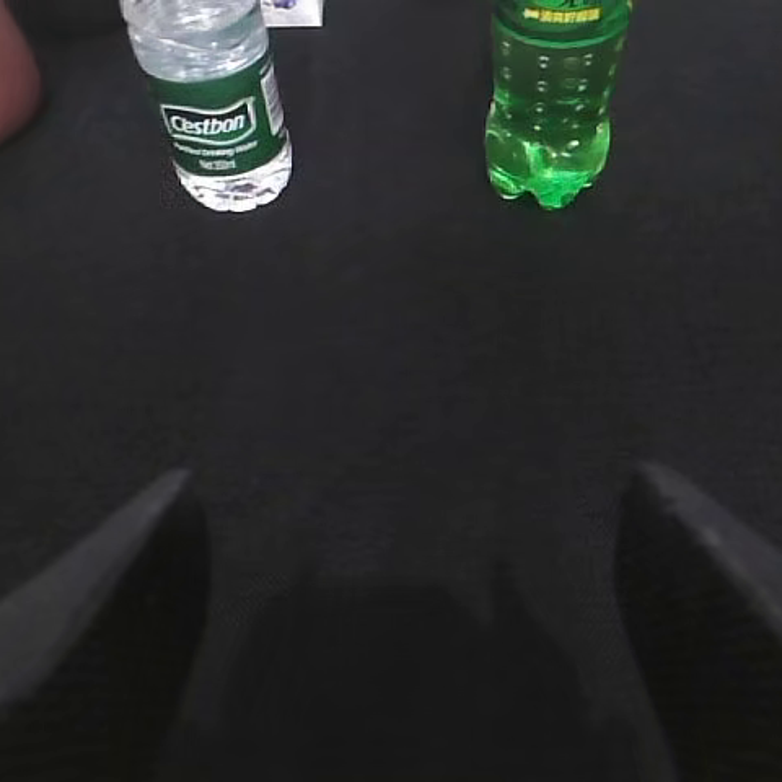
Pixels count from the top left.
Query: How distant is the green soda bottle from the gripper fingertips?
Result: About 0.258 m.
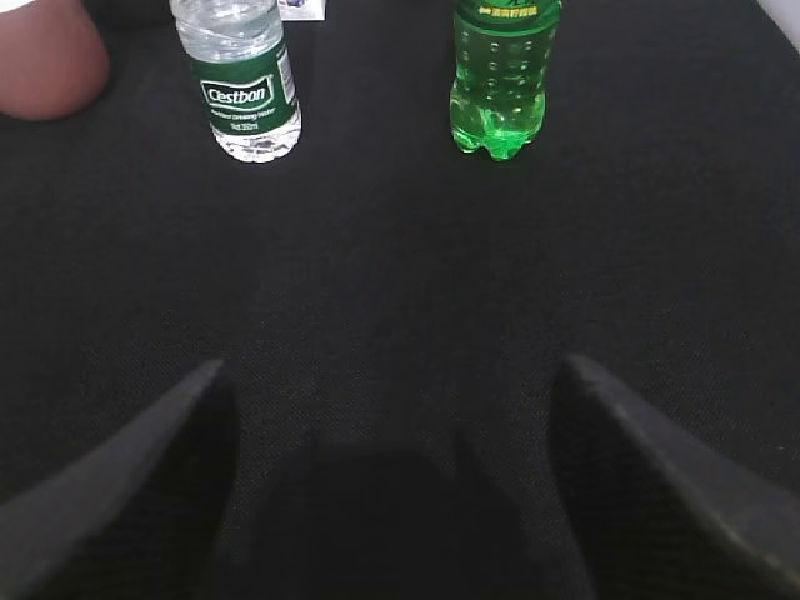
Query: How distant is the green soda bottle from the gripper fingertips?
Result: About 0.259 m.
